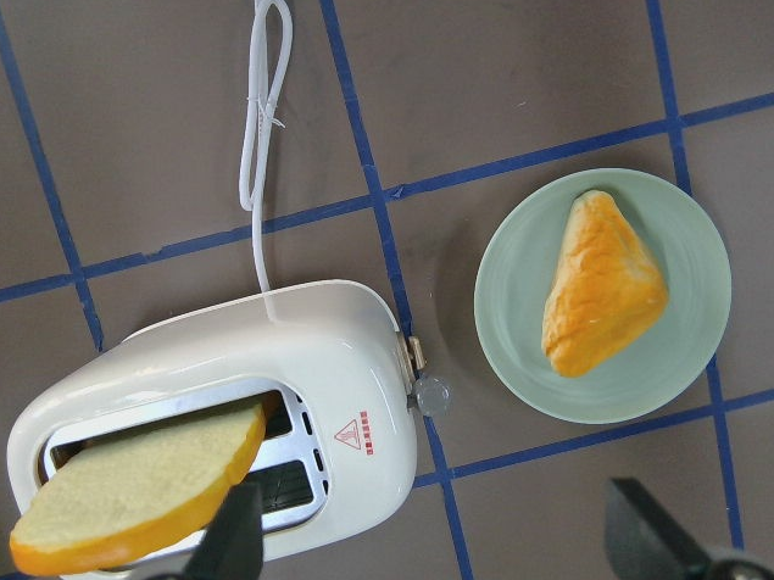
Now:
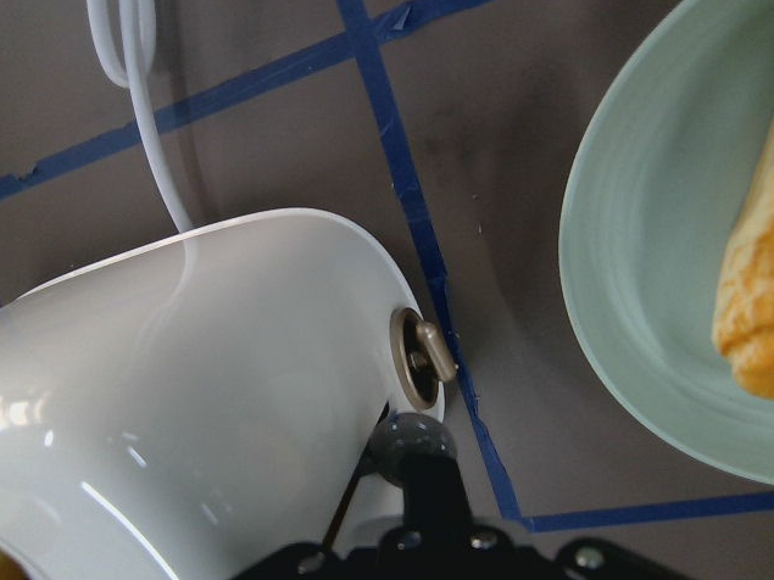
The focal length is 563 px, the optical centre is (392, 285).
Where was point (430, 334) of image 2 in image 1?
[416, 342]
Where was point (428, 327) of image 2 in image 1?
[414, 338]
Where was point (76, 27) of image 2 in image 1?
[212, 174]
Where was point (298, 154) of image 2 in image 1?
[335, 252]
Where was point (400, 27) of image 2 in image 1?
[397, 195]
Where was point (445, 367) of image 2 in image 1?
[421, 361]
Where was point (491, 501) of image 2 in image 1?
[429, 460]
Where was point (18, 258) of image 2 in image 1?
[129, 307]
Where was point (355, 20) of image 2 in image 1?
[375, 189]
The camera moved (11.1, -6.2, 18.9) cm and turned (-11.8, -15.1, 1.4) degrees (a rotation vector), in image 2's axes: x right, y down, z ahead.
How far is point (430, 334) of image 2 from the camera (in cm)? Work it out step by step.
Same point in image 1: (416, 342)
Lens distortion: small
With the camera's turn undone = (416, 342) rotated by (11.8, 15.1, -1.4) degrees = (571, 222)
Parallax in x = 571 - 430 = 141 px
Pixels from centre = 571 - 392 = 179 px
Depth = (focal length * move right - pixels from centre * move ahead) / parallax = (563 * 11.1 - 179 * 18.9) / 141 = (6249.3 - 3383.1) / 141 = 2866.2 / 141 = 20.3 cm
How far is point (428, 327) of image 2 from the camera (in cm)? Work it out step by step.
Same point in image 1: (414, 338)
Lens distortion: small
With the camera's turn undone = (414, 338) rotated by (11.8, 15.1, -1.4) degrees = (568, 218)
Parallax in x = 568 - 428 = 140 px
Pixels from centre = 568 - 392 = 176 px
Depth = (focal length * move right - pixels from centre * move ahead) / parallax = (563 * 11.1 - 176 * 18.9) / 140 = (6249.3 - 3326.4) / 140 = 2922.9 / 140 = 20.9 cm
